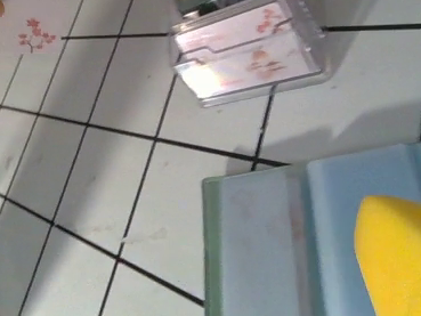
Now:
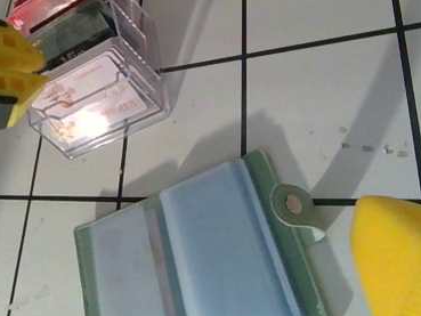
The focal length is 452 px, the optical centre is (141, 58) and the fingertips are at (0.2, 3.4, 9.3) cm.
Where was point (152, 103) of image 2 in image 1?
[311, 63]
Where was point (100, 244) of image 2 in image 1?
[230, 202]
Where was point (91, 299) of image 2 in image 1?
[213, 254]
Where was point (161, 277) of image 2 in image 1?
[298, 252]
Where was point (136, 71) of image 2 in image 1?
[298, 25]
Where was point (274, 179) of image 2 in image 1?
out of view
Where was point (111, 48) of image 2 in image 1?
out of view
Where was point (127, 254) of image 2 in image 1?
[260, 219]
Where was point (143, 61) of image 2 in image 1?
[308, 14]
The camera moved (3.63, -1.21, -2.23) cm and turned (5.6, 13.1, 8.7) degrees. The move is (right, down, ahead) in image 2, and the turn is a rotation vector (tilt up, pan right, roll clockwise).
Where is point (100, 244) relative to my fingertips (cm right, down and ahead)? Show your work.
Match in image 1: (230, 202)
Lens distortion: small
Corrected for the turn = (230, 202) rotated by (-5.6, -13.1, -8.7) degrees = (151, 241)
Parallax in x = 151 − 100 = 51 px
Pixels from centre = 151 − 141 = 10 px
Depth = (focal length × move right − pixels from centre × move ahead) ÷ parallax = (452 × 3.63 − 10 × (-2.23)) ÷ 51 = (1640.76 − (-22.3)) ÷ 51 = 1663.06 ÷ 51 = 32.6 cm
Right of the camera = (x − centre x) × depth ÷ focal length = (100 − 141) × 32.6 ÷ 452 = -3.0 cm
Down from the camera = (y − centre y) × depth ÷ focal length = (244 − 58) × 32.6 ÷ 452 = 13.4 cm
Offset = (right, down, depth) − fingertips = (-3.0, 13.4, 32.6) − (0.2, 3.4, 9.3) = (-3.2, 10.0, 23.3) cm
Would closing now pinch that exact spot? no
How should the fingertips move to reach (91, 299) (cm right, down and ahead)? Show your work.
Match in image 1: (213, 254)
Lens distortion: small
Corrected for the turn = (213, 254) rotated by (-5.6, -13.1, -8.7) degrees = (143, 299)
Parallax in x = 143 − 91 = 52 px
Pixels from centre = 143 − 141 = 2 px
Depth = (focal length × move right − pixels from centre × move ahead) ÷ parallax = (452 × 3.63 − 2 × (-2.23)) ÷ 52 = (1640.76 − (-4.46)) ÷ 52 = 1645.22 ÷ 52 = 31.6 cm
Right of the camera ≈ -3.5 cm
Down from the camera ≈ 17.1 cm
Offset = (right, down, depth) − fingertips = (-3.5, 17.1, 31.6) − (0.2, 3.4, 9.3) = (-3.7, 13.7, 22.3) cm
Would closing now pinch that exact spot? no
